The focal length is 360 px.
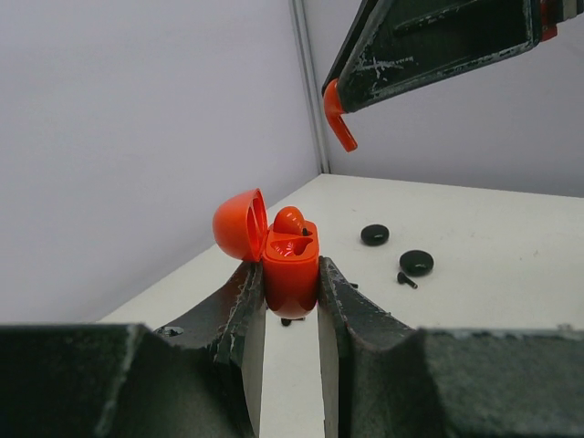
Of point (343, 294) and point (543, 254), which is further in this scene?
point (543, 254)

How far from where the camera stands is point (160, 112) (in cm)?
63.5

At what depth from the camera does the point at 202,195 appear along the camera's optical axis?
2.393 ft

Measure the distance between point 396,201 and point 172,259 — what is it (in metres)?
0.47

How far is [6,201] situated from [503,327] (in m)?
0.66

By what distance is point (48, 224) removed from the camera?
21.01 inches

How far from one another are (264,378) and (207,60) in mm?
581

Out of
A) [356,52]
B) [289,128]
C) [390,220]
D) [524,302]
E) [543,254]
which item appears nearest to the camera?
[356,52]

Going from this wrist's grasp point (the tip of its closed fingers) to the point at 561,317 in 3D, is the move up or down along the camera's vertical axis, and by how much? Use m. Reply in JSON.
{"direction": "down", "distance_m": 0.091}

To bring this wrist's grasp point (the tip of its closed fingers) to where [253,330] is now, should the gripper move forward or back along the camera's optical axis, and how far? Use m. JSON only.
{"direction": "back", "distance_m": 0.050}

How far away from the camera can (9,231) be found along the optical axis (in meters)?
0.50

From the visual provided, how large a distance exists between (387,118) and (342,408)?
0.83m

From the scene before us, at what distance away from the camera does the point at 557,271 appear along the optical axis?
474 millimetres

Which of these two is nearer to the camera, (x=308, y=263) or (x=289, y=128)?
(x=308, y=263)

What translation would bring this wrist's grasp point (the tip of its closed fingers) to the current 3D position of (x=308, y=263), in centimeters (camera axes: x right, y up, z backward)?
(0.6, 0.4, 2.7)

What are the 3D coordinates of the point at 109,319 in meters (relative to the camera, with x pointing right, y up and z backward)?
(-0.303, -0.161, -0.586)

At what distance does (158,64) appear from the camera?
0.62m

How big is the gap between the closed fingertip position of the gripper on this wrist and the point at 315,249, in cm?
2.3

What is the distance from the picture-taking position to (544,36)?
0.14m

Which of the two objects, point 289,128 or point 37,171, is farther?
point 289,128

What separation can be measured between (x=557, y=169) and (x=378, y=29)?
691mm

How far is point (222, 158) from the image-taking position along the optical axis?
2.467ft

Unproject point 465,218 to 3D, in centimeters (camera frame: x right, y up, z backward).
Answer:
(30.8, 0.7, -63.3)

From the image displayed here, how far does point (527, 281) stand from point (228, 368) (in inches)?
20.35

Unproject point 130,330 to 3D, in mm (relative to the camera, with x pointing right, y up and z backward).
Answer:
(-17, -11, -37)

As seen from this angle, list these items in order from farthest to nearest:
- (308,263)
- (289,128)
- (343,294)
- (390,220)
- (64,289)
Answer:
(289,128) → (390,220) → (64,289) → (308,263) → (343,294)

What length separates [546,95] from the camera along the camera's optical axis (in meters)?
0.62
